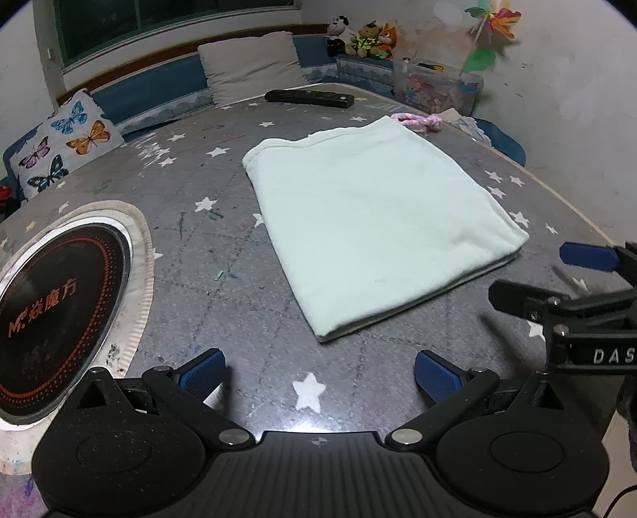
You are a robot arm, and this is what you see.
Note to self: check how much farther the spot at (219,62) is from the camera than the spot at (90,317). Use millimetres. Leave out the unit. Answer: 1073
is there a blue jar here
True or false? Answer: false
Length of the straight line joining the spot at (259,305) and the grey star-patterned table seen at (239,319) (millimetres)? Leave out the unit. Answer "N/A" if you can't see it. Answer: 16
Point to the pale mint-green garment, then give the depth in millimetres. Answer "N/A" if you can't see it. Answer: (370,223), 212 millimeters
